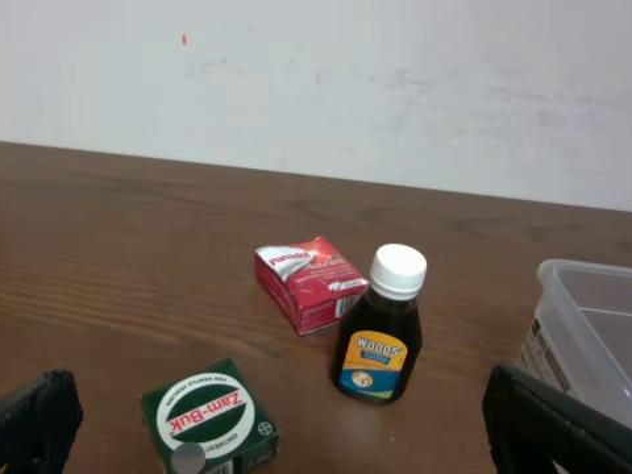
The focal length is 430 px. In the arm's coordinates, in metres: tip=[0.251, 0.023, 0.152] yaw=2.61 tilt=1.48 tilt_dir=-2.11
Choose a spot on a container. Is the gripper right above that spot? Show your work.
Container: at (624, 340)
Spot straight below the gripper: below the image
Error right in the image ≈ 0.259 m
Error up in the image ≈ 0.153 m
Image right, in the arm's axes = (cos(yaw), sin(yaw)) = (cos(2.61), sin(2.61)) = (-0.862, 0.507)
Image up, in the arm's axes = (-sin(yaw), cos(yaw)) = (-0.507, -0.862)
Move = error right × image right + error up × image up = 0.259 × (-0.862, 0.507) + 0.153 × (-0.507, -0.862) = (-0.301, -0.001) m
Target = tip + move = (0.251, 0.023) + (-0.301, -0.001) = (-0.050, 0.022) m
Length of the move = √((-0.301)² + (-0.001)²) = 0.301 m
Lined up (within 0.02 m)? 0.301 ≥ 0.02, so no
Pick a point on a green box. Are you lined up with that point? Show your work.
Green box: at (203, 412)
Spot straight below the gripper: below the image
Error right in the image ≈ -0.027 m
Error up in the image ≈ 0.094 m
Image right, in the arm's axes = (cos(yaw), sin(yaw)) = (cos(2.61), sin(2.61)) = (-0.862, 0.507)
Image up, in the arm's axes = (-sin(yaw), cos(yaw)) = (-0.507, -0.862)
Move = error right × image right + error up × image up = -0.027 × (-0.862, 0.507) + 0.094 × (-0.507, -0.862) = (-0.024, -0.095) m
Target = tip + move = (0.251, 0.023) + (-0.024, -0.095) = (0.227, -0.072) m
Length of the move = √((-0.024)² + (-0.095)²) = 0.098 m
Lined up (within 0.02 m)? 0.098 ≥ 0.02, so no
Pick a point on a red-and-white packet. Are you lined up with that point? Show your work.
Red-and-white packet: at (314, 283)
Spot straight below the gripper: below the image
Error right in the image ≈ 0.044 m
Error up in the image ≈ 0.211 m
Image right, in the arm's axes = (cos(yaw), sin(yaw)) = (cos(2.61), sin(2.61)) = (-0.862, 0.507)
Image up, in the arm's axes = (-sin(yaw), cos(yaw)) = (-0.507, -0.862)
Move = error right × image right + error up × image up = 0.044 × (-0.862, 0.507) + 0.211 × (-0.507, -0.862) = (-0.145, -0.160) m
Target = tip + move = (0.251, 0.023) + (-0.145, -0.160) = (0.106, -0.137) m
Length of the move = √((-0.145)² + (-0.160)²) = 0.216 m
Lined up (within 0.02 m)? 0.216 ≥ 0.02, so no
